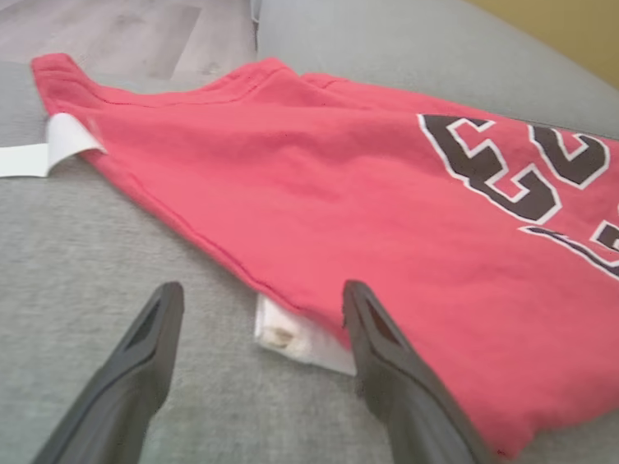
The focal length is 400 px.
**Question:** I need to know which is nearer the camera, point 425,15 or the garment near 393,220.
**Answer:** garment near 393,220

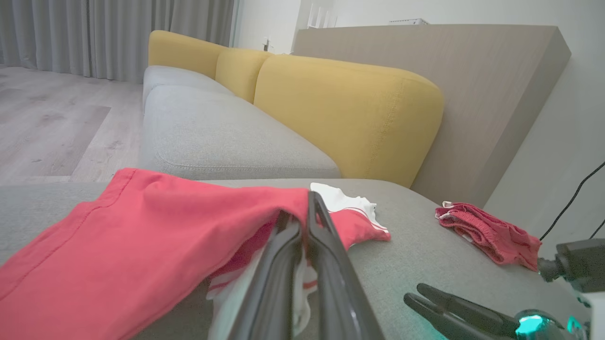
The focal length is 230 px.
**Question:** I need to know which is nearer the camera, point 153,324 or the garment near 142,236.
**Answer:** point 153,324

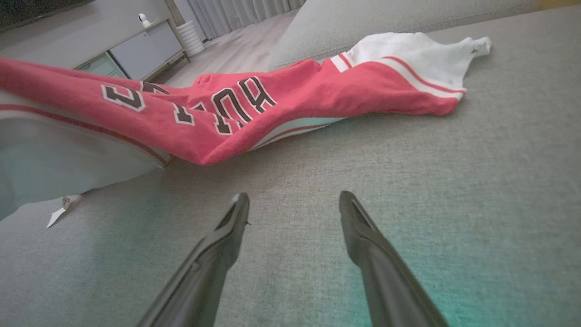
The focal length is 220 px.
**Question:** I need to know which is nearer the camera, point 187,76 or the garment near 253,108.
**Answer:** garment near 253,108

